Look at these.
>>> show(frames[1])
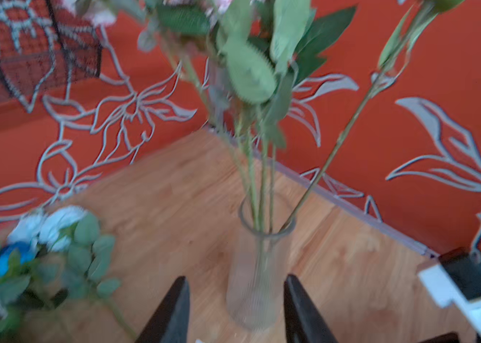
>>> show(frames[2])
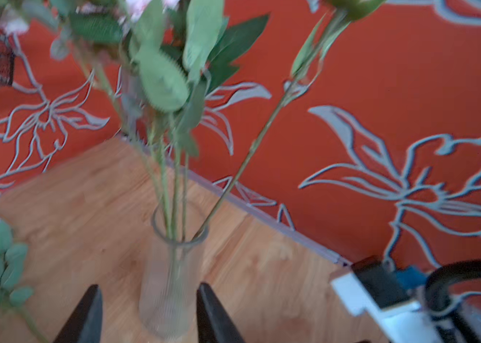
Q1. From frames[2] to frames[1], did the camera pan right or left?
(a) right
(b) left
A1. (b)

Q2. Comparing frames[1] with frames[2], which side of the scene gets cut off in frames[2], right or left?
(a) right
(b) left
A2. (b)

